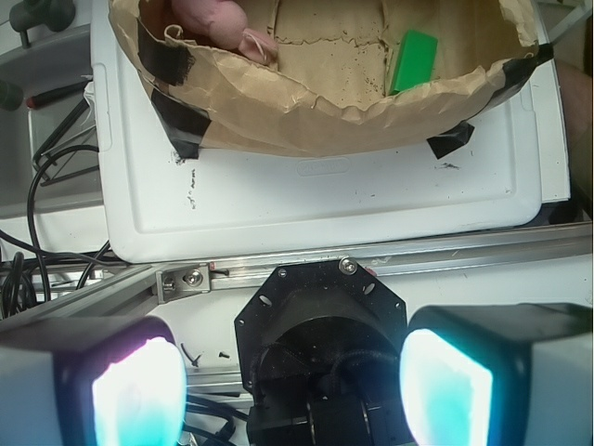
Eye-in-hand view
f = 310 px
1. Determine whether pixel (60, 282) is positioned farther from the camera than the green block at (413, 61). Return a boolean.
true
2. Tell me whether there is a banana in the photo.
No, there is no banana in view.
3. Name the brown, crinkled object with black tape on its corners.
A paper bag
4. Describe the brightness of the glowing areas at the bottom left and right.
Very bright and overexposed
